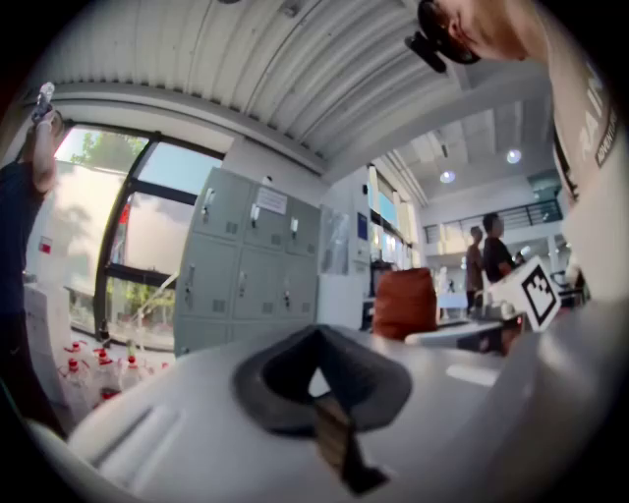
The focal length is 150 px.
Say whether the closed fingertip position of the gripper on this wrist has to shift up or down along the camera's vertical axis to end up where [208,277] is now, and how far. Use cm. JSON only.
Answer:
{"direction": "down", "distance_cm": 9.0}

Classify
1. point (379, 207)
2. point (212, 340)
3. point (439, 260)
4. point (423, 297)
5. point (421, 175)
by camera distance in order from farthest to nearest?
point (439, 260) → point (421, 175) → point (379, 207) → point (212, 340) → point (423, 297)

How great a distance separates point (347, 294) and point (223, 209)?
113.9 centimetres

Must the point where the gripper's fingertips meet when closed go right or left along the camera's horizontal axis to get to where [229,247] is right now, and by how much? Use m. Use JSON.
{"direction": "left", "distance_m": 0.508}

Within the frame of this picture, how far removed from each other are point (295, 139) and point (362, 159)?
887mm

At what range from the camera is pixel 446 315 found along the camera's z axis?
3295 mm

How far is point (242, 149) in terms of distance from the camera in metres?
1.321

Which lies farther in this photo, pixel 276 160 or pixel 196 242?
pixel 276 160

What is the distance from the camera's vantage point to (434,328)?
120 millimetres

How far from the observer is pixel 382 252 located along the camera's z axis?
10.683ft

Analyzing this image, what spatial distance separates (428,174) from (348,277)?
18.883 ft

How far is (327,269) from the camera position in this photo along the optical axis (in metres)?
1.313

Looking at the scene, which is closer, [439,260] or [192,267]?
[192,267]

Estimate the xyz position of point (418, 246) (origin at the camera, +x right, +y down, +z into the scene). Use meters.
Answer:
(3.597, -0.183, 4.598)

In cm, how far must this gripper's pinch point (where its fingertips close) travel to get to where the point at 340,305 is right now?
116.4

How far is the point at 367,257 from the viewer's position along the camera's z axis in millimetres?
2398

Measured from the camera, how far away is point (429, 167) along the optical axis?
399.2 centimetres

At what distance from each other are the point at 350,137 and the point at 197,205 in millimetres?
1814

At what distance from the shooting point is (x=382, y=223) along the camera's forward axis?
3454 mm

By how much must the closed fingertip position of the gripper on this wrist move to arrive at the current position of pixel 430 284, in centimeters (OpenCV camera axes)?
(10.5, -2.1, 1.2)

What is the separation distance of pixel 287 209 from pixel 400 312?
3.449 feet

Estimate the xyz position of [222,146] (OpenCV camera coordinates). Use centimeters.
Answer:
(-109.3, -123.3, 136.2)

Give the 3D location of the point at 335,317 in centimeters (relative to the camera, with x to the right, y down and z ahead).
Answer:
(16.2, 54.1, 113.6)

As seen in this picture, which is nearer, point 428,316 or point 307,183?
point 428,316

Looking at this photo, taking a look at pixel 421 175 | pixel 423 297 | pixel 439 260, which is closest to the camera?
pixel 423 297

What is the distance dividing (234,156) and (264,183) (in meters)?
0.705

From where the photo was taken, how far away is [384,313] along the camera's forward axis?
13.8 centimetres
